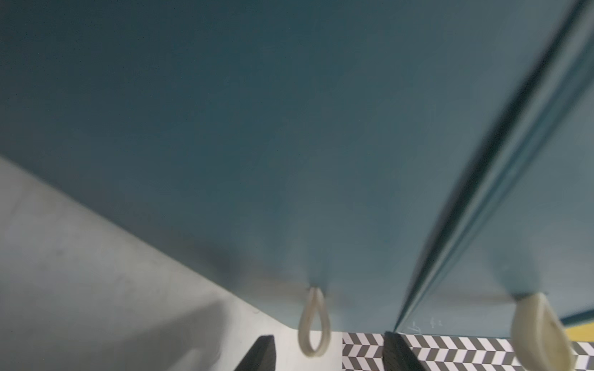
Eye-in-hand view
**Is the camera closer to the wider pale tab handle located at <540, 338> than to the surface at <550, 11>? Write 1 for yes and 0 for no.**
0

**Which is closest to the camera between the surface at <482, 29> and the surface at <522, 254>?**
the surface at <482, 29>

**The surface at <76, 313> is less than 8 centimetres from camera, true? Write 1 for yes and 0 for no.**
1

**From where this photo was taken, how far away is the surface at <444, 327>? Round it. Spell it out.**
thirteen centimetres

**Estimate the distance from the camera to the surface at <547, 248>. Round it. Spell it out.**
six centimetres

**Find the depth of the surface at <215, 347>. Round it. Spell it out.**
eleven centimetres

